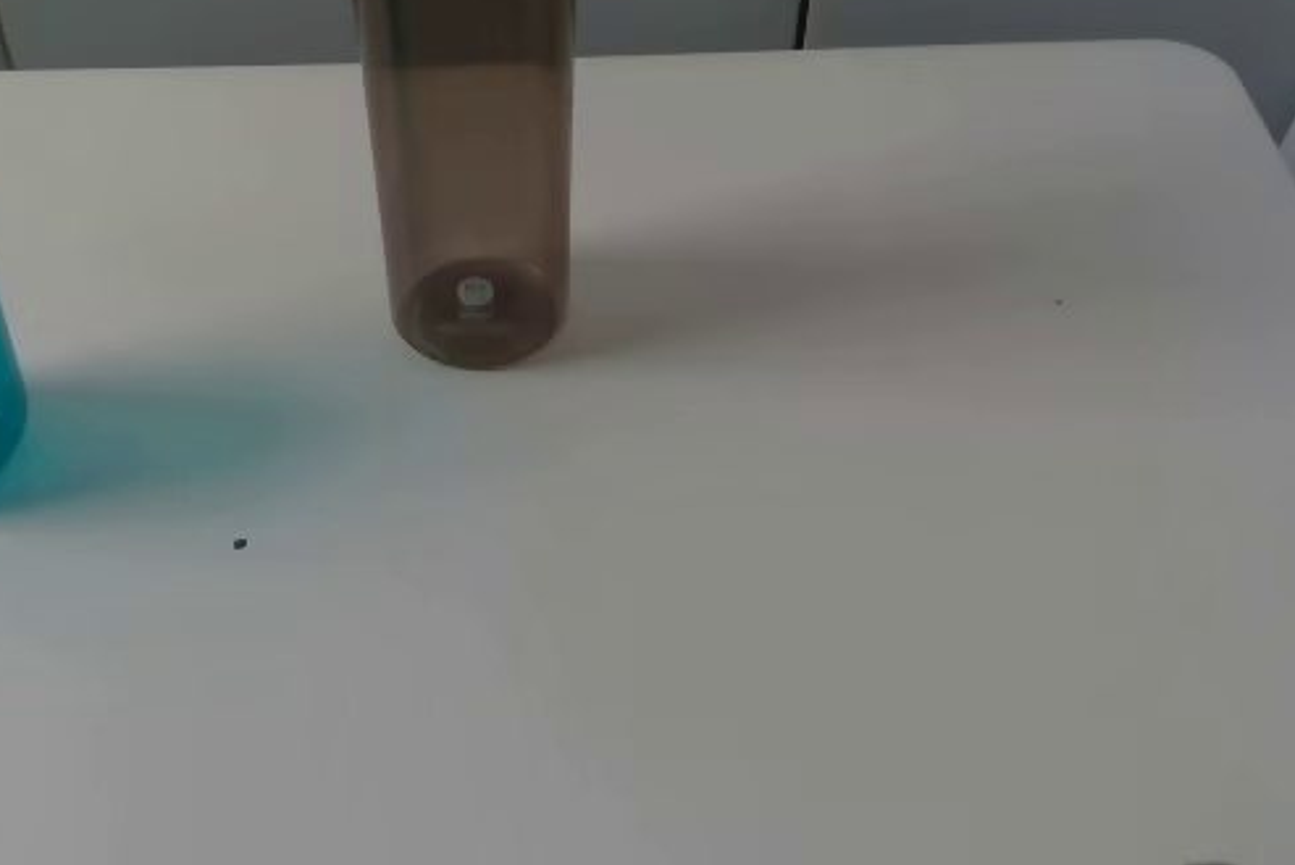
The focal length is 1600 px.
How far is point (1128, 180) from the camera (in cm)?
58.5
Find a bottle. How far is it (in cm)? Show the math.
Location: (458, 127)
Opposite edges: (369, 123), (571, 123)
Size in the image = 571 - 369 = 202 px
Actual size: about 5.8 cm
Distance from the camera = focal length * actual size / size in the image = 1600 * 5.8 / 202 = 45.9 cm
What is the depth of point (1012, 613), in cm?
45.4
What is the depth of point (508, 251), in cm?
48.6
